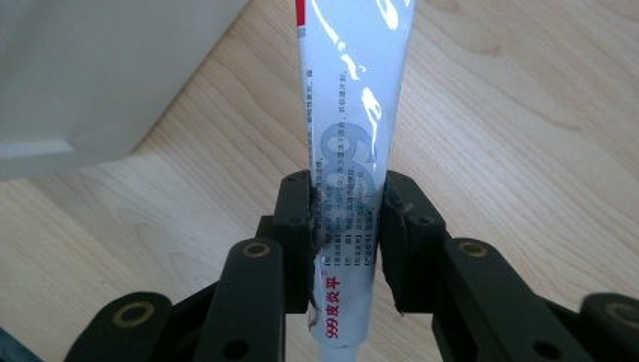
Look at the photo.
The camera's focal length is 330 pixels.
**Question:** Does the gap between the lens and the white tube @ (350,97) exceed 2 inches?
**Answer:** Yep.

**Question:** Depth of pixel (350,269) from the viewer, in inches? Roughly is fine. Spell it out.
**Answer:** Four inches.

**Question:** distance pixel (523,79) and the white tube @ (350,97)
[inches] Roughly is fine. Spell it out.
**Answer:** Six inches.

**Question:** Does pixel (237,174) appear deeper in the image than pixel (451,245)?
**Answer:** Yep.

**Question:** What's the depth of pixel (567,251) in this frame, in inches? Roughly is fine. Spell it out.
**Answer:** Eight inches.

